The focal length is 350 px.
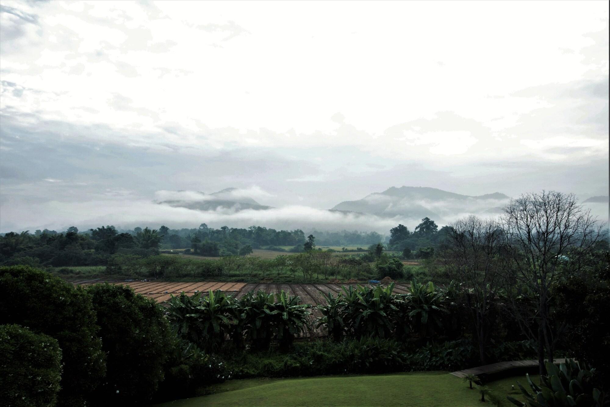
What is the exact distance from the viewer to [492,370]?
7777 mm

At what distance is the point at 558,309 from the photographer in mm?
6309

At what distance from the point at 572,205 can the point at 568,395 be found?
4832mm

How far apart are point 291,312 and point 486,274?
5548 mm

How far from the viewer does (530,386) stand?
251 inches

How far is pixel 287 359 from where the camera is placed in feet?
29.5

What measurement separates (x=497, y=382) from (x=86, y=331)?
8.11m

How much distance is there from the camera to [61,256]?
5419 centimetres

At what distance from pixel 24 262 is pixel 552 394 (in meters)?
54.7

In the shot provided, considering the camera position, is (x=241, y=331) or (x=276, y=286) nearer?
(x=241, y=331)

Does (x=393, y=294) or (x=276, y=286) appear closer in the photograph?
(x=393, y=294)

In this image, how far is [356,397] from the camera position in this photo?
20.9 feet

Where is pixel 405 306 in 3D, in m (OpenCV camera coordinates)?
(3.15, 3.21, 10.99)

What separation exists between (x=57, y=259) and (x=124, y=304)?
194 feet

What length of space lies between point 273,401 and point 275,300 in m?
5.01

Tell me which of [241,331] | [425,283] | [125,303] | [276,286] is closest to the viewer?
[125,303]

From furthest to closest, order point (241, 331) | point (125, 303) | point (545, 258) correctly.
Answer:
point (241, 331) > point (545, 258) > point (125, 303)

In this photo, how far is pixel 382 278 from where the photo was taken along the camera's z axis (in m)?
43.2

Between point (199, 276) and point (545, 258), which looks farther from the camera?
point (199, 276)

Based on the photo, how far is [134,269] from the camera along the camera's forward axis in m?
49.3

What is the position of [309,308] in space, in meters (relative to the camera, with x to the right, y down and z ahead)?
(0.15, 3.47, 11.62)

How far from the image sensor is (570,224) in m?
7.98

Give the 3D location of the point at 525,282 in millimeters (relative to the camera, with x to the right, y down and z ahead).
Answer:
(5378, 1930, 8547)
